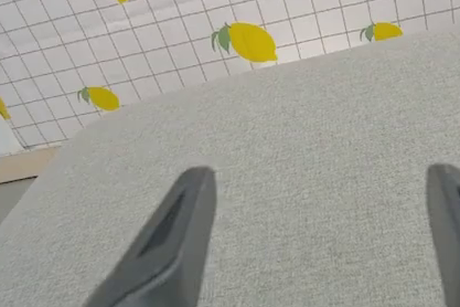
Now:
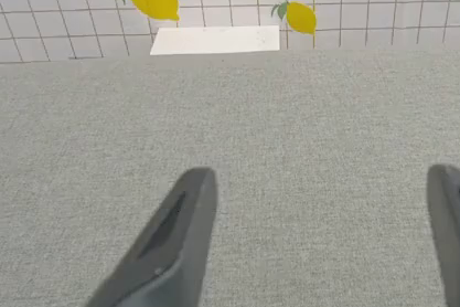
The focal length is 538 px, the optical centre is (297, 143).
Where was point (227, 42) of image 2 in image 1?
hidden
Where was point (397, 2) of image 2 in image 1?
out of view
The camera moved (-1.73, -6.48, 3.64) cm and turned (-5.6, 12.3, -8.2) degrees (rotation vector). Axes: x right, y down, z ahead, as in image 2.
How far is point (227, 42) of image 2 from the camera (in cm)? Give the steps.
Match in image 1: hidden, so can't triangulate
Depth by eye ≈ 92.6 cm
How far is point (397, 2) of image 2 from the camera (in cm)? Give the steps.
Match in image 1: out of view, so can't triangulate
Depth by eye ≈ 96.1 cm
